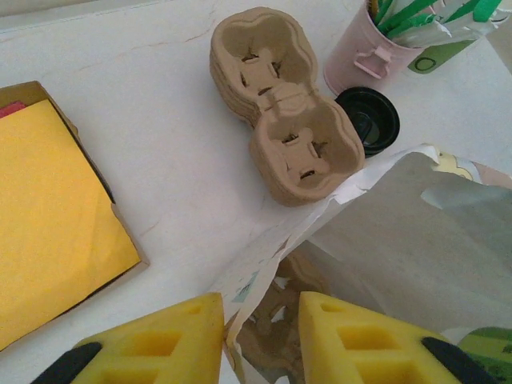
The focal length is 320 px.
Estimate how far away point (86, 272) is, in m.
0.298
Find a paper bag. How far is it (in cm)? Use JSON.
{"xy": [410, 242], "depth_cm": 22.3}
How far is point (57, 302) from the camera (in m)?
0.287
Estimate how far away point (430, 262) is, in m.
0.220
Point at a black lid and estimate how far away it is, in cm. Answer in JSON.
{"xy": [372, 114], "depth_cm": 41.5}
